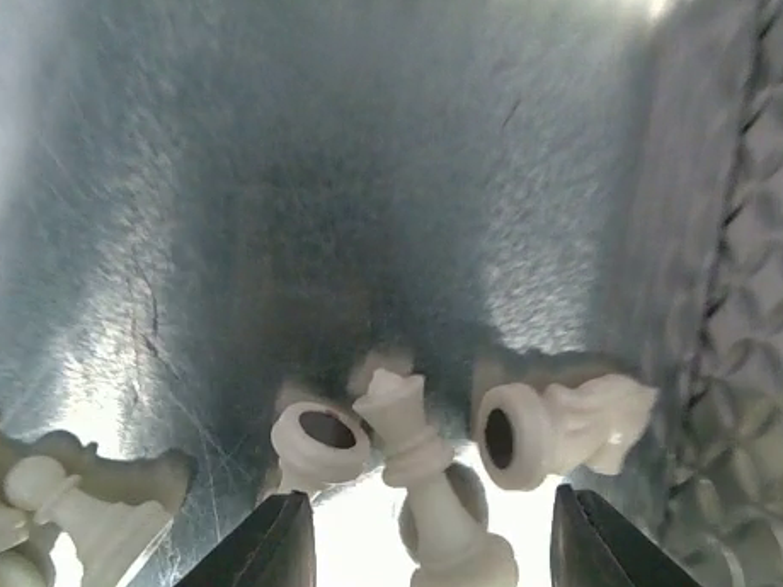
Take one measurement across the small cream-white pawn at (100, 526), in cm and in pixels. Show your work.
Physical size ≈ 2.5 cm
Endpoints: (31, 457), (140, 566)
Apparent size = sqrt((140 - 31)^2 + (566 - 457)^2) = 154 px
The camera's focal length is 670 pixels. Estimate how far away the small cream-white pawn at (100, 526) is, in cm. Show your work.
Distance = focal length * physical size / apparent size = 670 * 2.5 / 154 = 10.9 cm
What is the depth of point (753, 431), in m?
0.109
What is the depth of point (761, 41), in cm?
12.1
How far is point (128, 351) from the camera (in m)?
0.110
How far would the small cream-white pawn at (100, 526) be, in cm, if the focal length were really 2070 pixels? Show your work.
Distance = focal length * physical size / apparent size = 2070 * 2.5 / 154 = 33.6 cm
